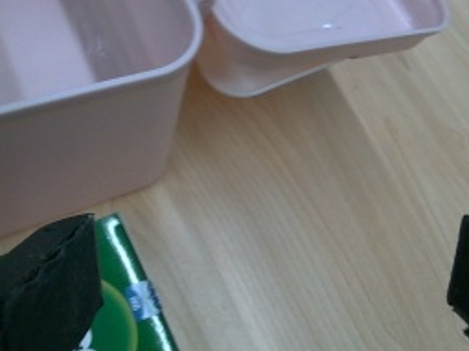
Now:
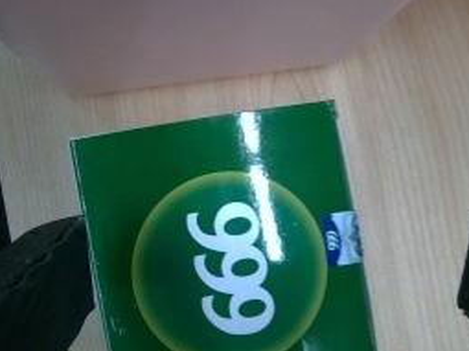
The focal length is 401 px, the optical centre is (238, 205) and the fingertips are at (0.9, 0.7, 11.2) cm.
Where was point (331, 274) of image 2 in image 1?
[140, 326]
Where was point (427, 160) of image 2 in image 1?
[244, 233]
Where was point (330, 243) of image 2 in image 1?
[133, 305]
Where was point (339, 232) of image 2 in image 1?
[139, 296]
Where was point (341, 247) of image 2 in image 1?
[142, 306]
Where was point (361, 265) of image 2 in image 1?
[161, 315]
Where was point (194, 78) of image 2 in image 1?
[46, 216]
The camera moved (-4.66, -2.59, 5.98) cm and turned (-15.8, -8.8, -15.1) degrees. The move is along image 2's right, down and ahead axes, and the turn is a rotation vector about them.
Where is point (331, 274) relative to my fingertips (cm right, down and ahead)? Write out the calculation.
Match in image 1: (140, 326)
Lens distortion: small
Corrected for the turn = (140, 326) rotated by (15.8, 8.8, 15.1) degrees = (193, 192)
Shift in x = 193 - 331 = -138 px
Pixels from centre = 193 - 238 = -45 px
Depth = (focal length × move right - pixels from centre × move ahead) / shift = (401 × (-4.66) - (-45) × 5.98) / (-138) = (-1868.66 - (-269.1)) / (-138) = -1599.56 / (-138) = 11.6 cm
Right of the camera = (x - centre x) × depth / focal length = (331 - 238) × 11.6 / 401 = 2.7 cm
Down from the camera = (y - centre y) × depth / focal length = (274 - 205) × 11.6 / 401 = 2.0 cm
Offset = (right, down, depth) - fingertips = (2.7, 2.0, 11.6) - (0.9, 0.7, 11.2) = (1.8, 1.3, 0.4) cm
Between the fingers? maybe
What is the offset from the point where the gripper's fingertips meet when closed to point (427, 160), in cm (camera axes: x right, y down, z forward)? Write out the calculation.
Match in image 1: (244, 233)
Lens distortion: small
Corrected for the turn = (244, 233) rotated by (15.8, 8.8, 15.1) degrees = (314, 131)
Shift in x = 314 - 427 = -113 px
Pixels from centre = 314 - 238 = 76 px
Depth = (focal length × move right - pixels from centre × move ahead) / shift = (401 × (-4.66) - 76 × 5.98) / (-113) = (-1868.66 - 454.48) / (-113) = -2323.14 / (-113) = 20.6 cm
Right of the camera = (x - centre x) × depth / focal length = (427 - 238) × 20.6 / 401 = 9.7 cm
Down from the camera = (y - centre y) × depth / focal length = (160 - 205) × 20.6 / 401 = -2.3 cm
Offset = (right, down, depth) - fingertips = (9.7, -2.3, 20.6) - (0.9, 0.7, 11.2) = (8.8, -3.0, 9.4) cm
Between the fingers? no
